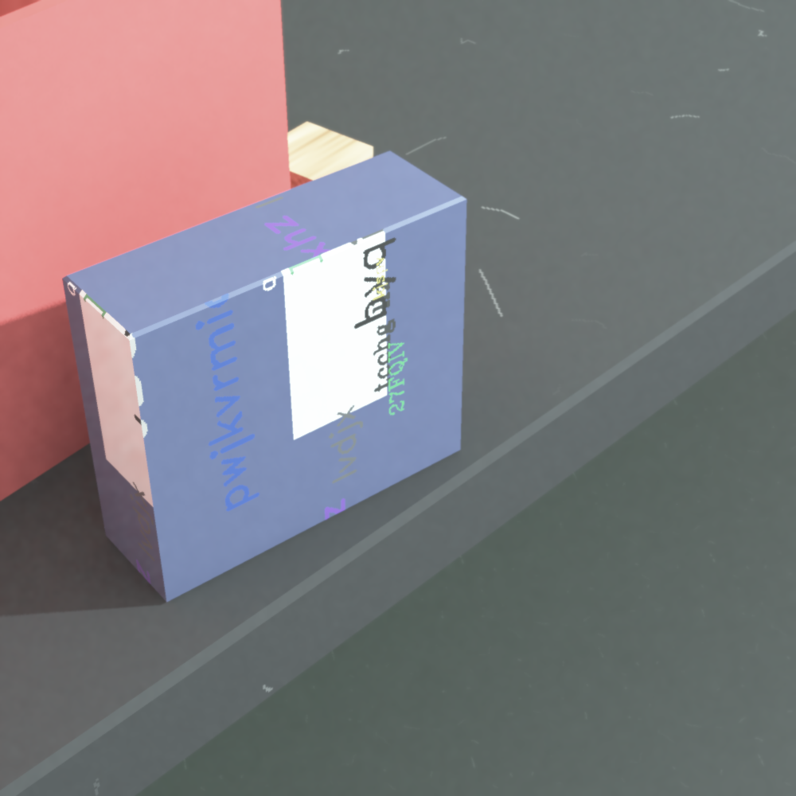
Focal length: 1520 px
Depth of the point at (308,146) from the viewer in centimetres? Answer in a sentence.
Seen from the camera, the point at (308,146) lies at a depth of 47.7 cm.

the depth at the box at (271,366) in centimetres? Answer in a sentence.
Along the camera's viewing axis, the box at (271,366) is 34.2 cm out.

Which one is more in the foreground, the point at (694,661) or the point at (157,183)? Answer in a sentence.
Weighing the point at (694,661) against the point at (157,183) for camera distance, the nearer is the point at (157,183).

